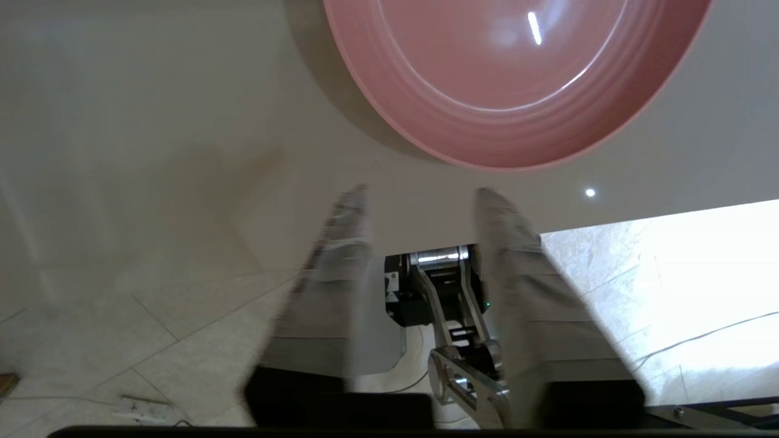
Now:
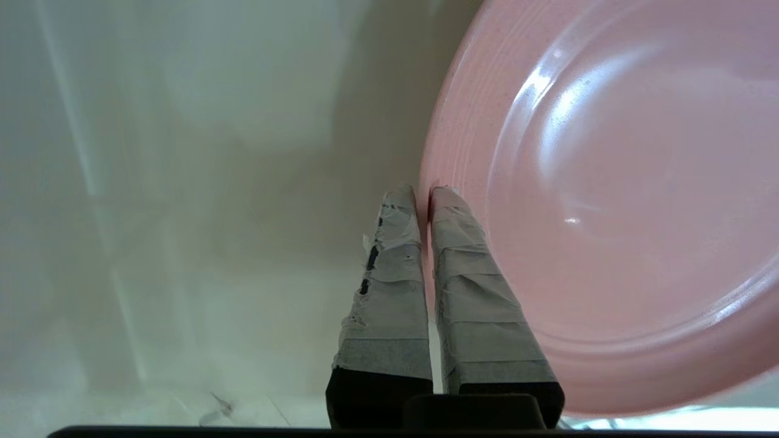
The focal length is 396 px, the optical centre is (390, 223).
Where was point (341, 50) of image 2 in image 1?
out of view
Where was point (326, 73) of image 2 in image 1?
out of view
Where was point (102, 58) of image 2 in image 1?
out of view
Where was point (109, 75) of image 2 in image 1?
out of view
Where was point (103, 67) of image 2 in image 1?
out of view
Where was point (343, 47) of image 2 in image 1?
out of view
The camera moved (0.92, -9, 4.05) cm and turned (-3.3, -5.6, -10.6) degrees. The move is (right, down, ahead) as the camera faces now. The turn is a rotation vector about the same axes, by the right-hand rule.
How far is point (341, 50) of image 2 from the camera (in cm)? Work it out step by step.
Same point in image 1: out of view, so can't triangulate
Depth by eye ≈ 13.3 cm
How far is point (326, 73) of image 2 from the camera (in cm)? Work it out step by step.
Same point in image 1: out of view, so can't triangulate
Depth by eye ≈ 13.5 cm
